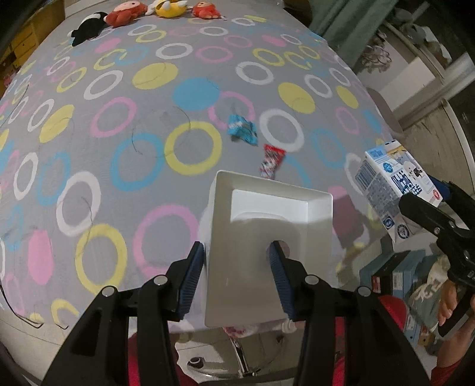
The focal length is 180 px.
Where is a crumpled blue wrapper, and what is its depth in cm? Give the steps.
Pixel: (242, 129)
Edges: (239, 138), (247, 120)
Apparent size = √((247 - 239)² + (138 - 120)²) = 20 px
Actual size ≈ 3.4 cm
Distance from the camera = focal length × actual size / apparent size = 180 × 3.4 / 20 = 30.6 cm
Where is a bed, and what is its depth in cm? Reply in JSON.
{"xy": [89, 148], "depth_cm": 24.0}
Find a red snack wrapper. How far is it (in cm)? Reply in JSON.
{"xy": [272, 162], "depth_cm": 31.3}
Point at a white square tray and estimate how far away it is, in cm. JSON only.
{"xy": [267, 235], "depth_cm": 13.1}
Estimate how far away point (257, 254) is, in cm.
12.7
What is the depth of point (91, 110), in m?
0.256
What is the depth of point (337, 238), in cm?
31.1
